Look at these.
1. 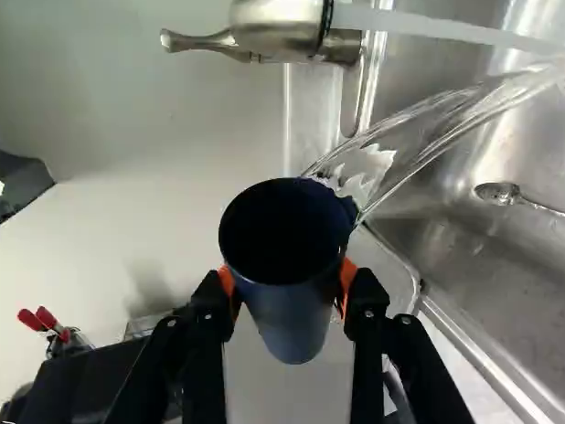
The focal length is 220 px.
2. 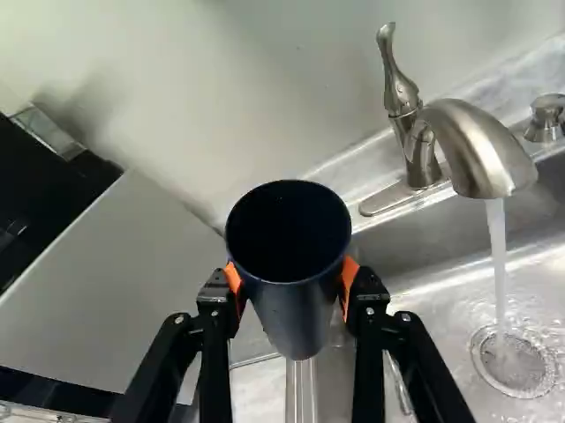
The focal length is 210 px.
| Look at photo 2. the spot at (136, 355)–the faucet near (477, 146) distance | 48 cm |
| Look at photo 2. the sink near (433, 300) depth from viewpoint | 45 cm |
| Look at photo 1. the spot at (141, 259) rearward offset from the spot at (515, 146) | 19 cm |
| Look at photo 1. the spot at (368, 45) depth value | 31 cm |
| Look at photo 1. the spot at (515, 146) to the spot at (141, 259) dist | 75 cm |
